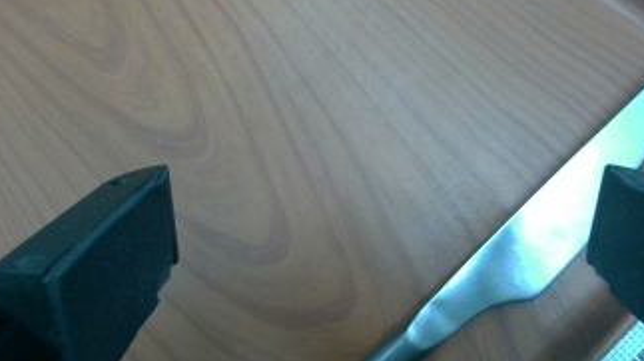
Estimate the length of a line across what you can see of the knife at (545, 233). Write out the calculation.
Physical size ≈ 2.0 cm
Endpoints: (520, 207), (570, 259)
Size in pixels = √((570 − 520)² + (259 − 207)²) = 72 px
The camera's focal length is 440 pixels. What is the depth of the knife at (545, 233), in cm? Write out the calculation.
Distance = focal length × physical size / size in pixels = 440 × 2.0 / 72 = 12.2 cm
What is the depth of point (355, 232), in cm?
13.7
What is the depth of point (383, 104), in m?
0.145
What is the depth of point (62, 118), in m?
0.157
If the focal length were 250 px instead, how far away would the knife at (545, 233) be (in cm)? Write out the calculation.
Distance = focal length × physical size / size in pixels = 250 × 2.0 / 72 = 6.9 cm
